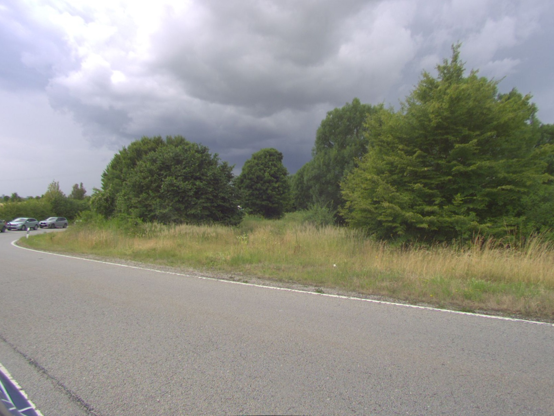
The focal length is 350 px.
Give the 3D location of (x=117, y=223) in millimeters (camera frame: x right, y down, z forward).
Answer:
(-10846, 1024, 23339)

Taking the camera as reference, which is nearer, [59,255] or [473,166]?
[473,166]

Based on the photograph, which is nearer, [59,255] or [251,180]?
[59,255]

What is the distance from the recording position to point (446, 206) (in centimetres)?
1289

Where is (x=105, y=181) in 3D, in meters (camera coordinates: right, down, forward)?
(-16.73, -2.51, 33.38)

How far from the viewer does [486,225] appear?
10103 mm

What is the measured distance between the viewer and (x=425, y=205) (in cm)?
1193

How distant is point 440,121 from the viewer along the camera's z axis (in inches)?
426

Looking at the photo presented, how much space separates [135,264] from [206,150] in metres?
14.9

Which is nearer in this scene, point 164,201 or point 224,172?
point 164,201

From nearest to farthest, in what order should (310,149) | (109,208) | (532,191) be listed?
1. (532,191)
2. (310,149)
3. (109,208)

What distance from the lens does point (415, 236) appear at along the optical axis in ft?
39.1

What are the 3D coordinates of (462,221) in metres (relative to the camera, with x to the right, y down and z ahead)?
(5.93, 0.43, 11.16)

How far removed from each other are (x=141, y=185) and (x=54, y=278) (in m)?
15.2

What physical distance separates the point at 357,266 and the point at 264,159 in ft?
135

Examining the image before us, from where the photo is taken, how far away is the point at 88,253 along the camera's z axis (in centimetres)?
1460

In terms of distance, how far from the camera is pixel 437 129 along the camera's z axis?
11.4 m

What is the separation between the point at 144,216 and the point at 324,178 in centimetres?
1248

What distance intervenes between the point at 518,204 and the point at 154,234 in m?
17.3

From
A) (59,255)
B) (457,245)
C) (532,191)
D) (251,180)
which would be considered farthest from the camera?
(251,180)

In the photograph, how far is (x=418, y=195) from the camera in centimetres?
1230

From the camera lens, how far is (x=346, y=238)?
14.1 meters

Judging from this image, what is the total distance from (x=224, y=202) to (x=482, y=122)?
743 inches
